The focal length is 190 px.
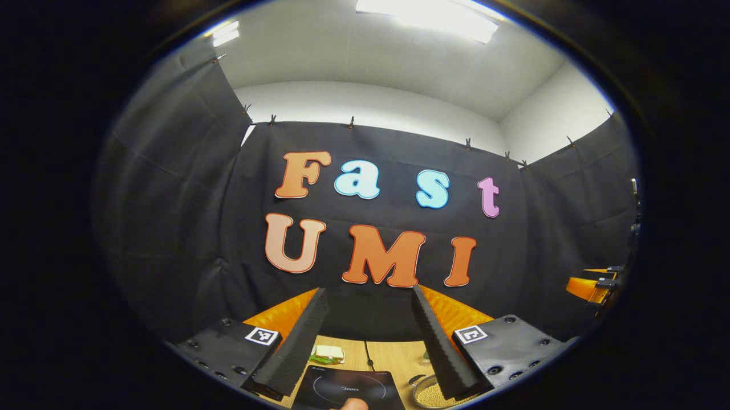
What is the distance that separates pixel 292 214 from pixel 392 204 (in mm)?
499

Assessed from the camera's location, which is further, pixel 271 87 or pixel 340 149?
pixel 271 87

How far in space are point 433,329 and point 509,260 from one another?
3.846 feet

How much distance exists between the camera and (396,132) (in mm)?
1044

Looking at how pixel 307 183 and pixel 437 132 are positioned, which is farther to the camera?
pixel 437 132

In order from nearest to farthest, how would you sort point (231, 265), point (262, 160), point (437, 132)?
point (231, 265)
point (262, 160)
point (437, 132)

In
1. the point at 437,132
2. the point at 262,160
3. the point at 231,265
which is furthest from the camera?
the point at 437,132

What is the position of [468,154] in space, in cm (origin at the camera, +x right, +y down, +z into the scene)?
(68.7, -38.6, 101.3)

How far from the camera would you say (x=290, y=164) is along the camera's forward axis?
0.96 m

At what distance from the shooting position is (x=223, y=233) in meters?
0.76

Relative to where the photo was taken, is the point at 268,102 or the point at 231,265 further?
the point at 268,102

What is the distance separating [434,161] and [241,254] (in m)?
1.25

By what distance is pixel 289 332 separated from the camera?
0.07m

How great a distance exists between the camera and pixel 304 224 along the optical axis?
845 mm

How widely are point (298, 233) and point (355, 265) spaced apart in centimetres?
32.1

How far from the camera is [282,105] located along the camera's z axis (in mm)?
1888

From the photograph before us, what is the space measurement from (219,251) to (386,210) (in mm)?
932

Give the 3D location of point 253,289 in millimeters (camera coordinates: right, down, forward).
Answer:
(-607, 525, 769)

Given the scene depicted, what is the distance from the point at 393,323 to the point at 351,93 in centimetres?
262.6

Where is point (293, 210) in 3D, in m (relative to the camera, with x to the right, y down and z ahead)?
(-0.356, 0.030, 0.873)

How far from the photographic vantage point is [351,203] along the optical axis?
2.900 ft

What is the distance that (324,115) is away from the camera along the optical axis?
6.063 ft

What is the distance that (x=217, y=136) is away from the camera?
2.371 ft
